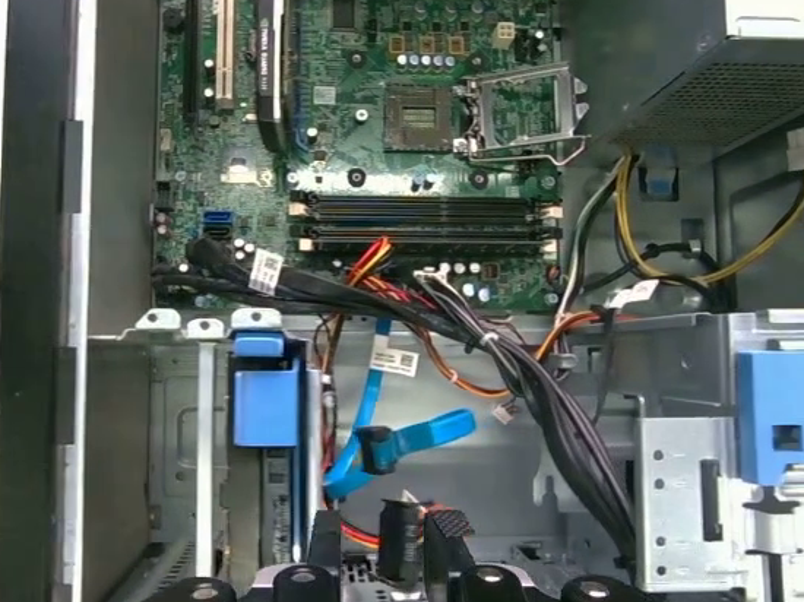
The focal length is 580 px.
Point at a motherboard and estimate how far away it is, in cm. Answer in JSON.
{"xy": [354, 100], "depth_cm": 35.4}
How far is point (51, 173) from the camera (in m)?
0.187
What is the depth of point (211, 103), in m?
0.347
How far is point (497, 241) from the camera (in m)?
0.331
